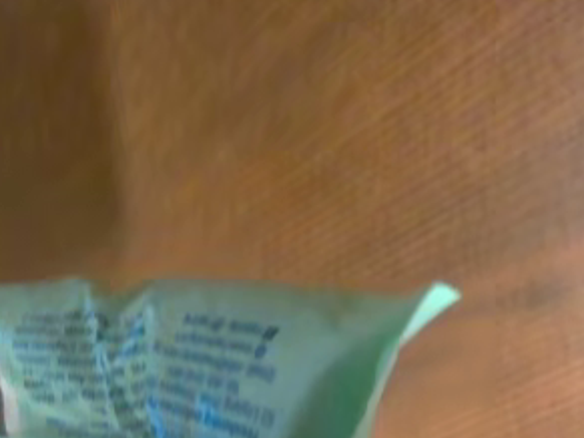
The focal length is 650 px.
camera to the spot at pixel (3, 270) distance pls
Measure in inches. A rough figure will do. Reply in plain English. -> The camera sees the spot at pixel (3, 270) at a depth of 8 in.
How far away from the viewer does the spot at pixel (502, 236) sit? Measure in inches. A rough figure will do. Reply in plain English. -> In this image, the depth of the spot at pixel (502, 236) is roughly 7 in.
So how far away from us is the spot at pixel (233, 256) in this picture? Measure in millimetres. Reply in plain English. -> In this image, the depth of the spot at pixel (233, 256) is roughly 188 mm.
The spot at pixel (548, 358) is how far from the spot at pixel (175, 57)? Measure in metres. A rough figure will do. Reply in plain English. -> The straight-line distance between the spot at pixel (175, 57) and the spot at pixel (548, 358) is 0.13 m.
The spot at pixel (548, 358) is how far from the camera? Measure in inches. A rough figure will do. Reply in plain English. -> Seen from the camera, the spot at pixel (548, 358) lies at a depth of 7 in.
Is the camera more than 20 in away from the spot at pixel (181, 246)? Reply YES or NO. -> NO.
